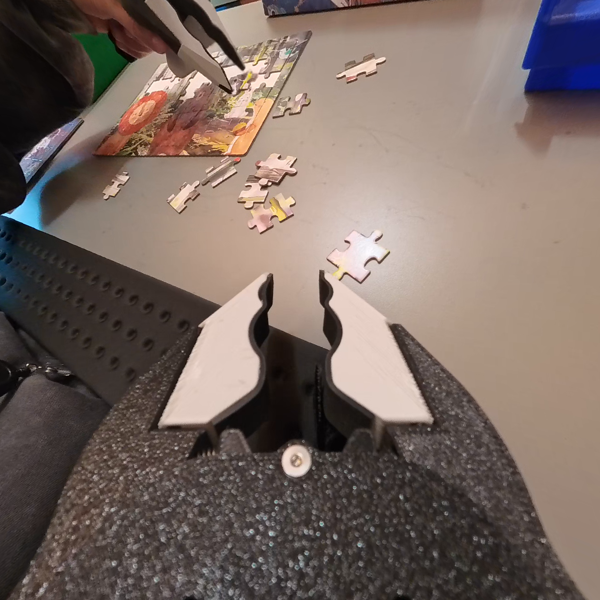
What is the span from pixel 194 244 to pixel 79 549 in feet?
0.773

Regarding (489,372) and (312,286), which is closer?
(489,372)

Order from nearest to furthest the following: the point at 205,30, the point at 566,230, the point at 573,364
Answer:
the point at 573,364
the point at 566,230
the point at 205,30

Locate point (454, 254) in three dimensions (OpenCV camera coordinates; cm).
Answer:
(10.1, -3.0, 16.4)

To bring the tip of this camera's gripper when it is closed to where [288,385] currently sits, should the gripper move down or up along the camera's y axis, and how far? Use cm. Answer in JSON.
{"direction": "down", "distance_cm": 6.7}

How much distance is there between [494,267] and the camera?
0.504ft

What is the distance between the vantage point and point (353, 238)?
0.192m

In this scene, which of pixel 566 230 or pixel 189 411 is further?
pixel 566 230

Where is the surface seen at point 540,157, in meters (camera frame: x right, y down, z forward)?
(0.163, -0.097, 0.170)

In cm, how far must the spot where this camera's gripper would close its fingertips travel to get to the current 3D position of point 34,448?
20.4

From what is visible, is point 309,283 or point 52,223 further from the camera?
point 52,223

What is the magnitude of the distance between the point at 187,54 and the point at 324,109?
173 mm

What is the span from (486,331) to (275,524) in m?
0.149

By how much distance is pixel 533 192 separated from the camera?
0.163 meters

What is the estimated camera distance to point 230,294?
209 mm

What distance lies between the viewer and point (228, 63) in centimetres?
36.5

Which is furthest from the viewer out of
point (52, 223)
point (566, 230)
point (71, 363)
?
point (52, 223)

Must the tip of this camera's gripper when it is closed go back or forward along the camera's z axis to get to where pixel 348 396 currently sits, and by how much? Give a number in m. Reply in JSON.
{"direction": "back", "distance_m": 0.084}

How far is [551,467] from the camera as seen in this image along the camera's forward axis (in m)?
0.114

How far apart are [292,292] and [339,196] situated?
9.3cm

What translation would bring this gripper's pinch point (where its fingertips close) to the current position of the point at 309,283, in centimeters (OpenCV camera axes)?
(0.8, 0.3, 3.8)

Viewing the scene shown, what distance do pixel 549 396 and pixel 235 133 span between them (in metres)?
0.358

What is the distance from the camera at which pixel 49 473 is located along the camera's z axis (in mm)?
158

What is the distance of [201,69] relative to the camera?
11.79 inches

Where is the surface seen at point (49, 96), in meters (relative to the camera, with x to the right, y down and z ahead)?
(-0.313, -0.254, 0.314)

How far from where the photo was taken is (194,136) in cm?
32.2

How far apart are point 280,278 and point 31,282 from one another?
0.939 ft
